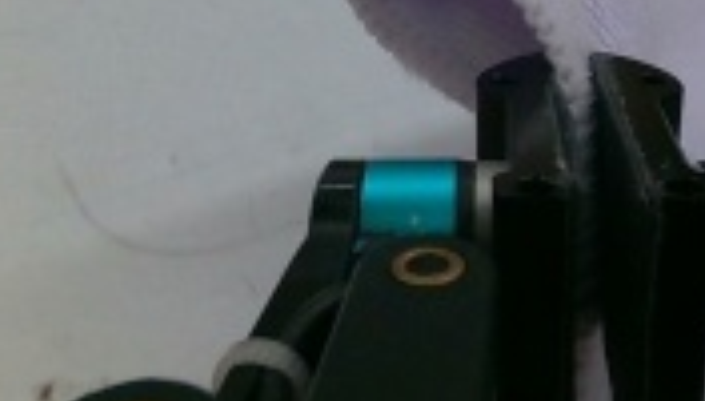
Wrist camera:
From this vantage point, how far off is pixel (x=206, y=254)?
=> I'd estimate 19.6 centimeters.
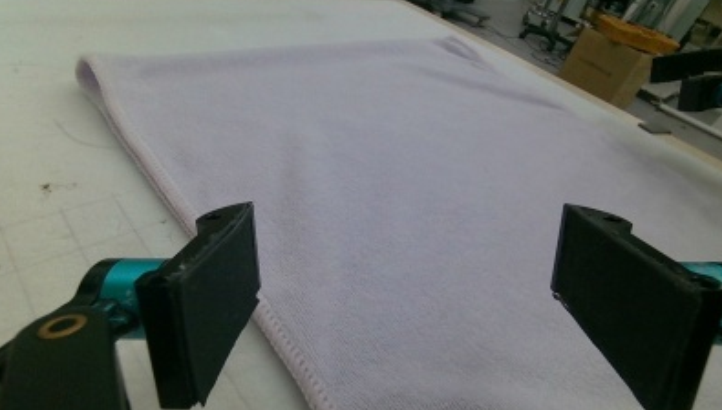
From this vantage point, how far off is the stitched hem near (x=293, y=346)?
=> I'd estimate 14.3 centimeters.
